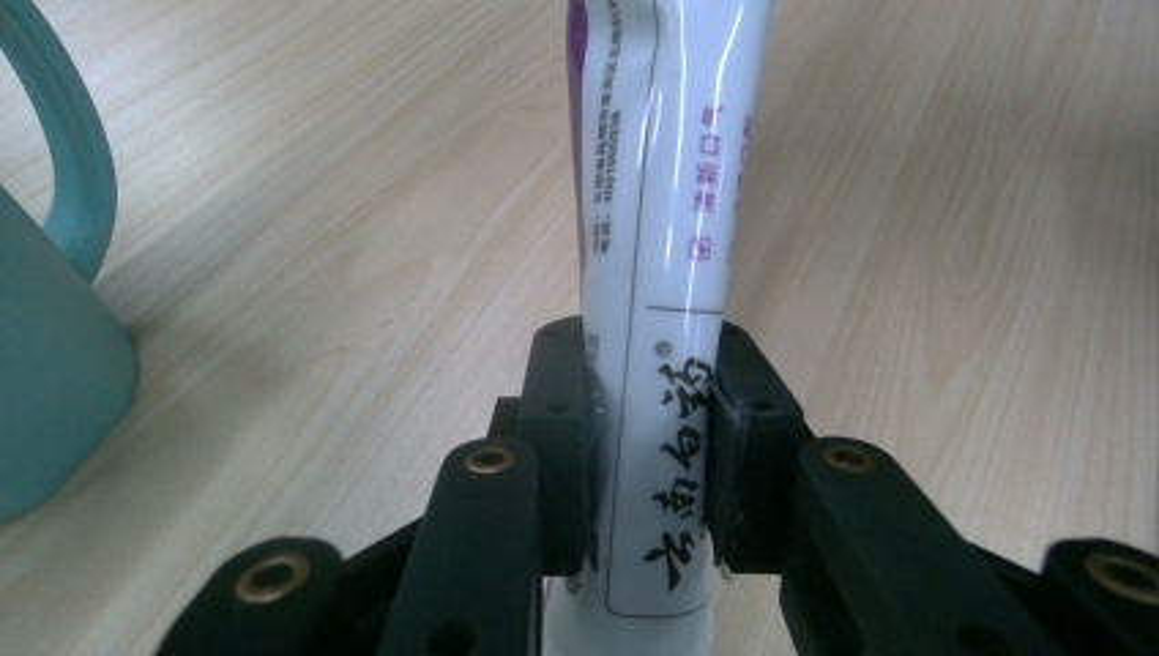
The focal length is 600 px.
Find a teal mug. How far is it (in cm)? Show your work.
Position in the image: (66, 348)
Edge pixels: (68, 58), (68, 479)
Span in the image = 479 - 58 = 421 px
True span: about 10.6 cm
Depth = focal length * true span / span in the image = 600 * 10.6 / 421 = 15.1 cm
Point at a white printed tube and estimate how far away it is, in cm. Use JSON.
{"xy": [665, 56], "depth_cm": 7.6}
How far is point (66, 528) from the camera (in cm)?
15.0
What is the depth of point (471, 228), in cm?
21.0
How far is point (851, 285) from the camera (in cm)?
21.6
